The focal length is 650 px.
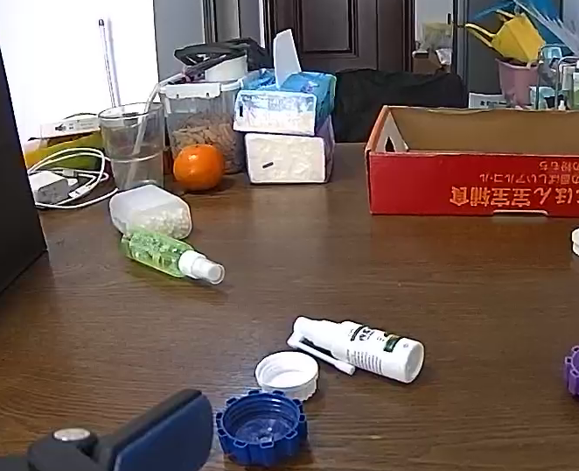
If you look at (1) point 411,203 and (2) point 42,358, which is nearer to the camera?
(2) point 42,358

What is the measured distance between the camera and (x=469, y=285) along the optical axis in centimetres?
54.0

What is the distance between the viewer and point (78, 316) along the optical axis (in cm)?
54.6

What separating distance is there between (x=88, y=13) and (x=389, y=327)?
2891 millimetres

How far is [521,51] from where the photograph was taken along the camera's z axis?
8.874ft

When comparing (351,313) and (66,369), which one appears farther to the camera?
(351,313)

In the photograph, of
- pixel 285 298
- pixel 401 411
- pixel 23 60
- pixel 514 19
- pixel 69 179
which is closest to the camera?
pixel 401 411

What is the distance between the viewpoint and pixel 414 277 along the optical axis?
563 mm

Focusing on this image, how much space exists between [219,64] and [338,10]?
432.3 cm

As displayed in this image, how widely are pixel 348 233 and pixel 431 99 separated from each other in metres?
1.46

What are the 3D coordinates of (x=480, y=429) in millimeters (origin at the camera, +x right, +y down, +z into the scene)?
(113, 118, 373)

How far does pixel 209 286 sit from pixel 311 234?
0.442 feet

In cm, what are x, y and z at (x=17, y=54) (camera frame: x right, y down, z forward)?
(-142.6, -89.8, 306.9)

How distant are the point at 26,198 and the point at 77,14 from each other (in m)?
2.63

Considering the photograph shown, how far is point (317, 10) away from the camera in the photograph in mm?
4897

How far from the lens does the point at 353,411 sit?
40.4 centimetres

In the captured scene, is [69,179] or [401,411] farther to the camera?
[69,179]

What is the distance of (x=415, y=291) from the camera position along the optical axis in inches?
21.28

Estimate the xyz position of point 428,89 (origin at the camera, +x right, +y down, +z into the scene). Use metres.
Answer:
(0.431, -0.464, 2.010)

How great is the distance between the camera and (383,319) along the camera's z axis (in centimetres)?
50.5

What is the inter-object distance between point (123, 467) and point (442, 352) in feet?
1.25

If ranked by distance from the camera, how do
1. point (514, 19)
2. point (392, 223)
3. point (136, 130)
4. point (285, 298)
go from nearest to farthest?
point (285, 298) < point (392, 223) < point (136, 130) < point (514, 19)

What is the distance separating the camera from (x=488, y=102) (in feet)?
10.21
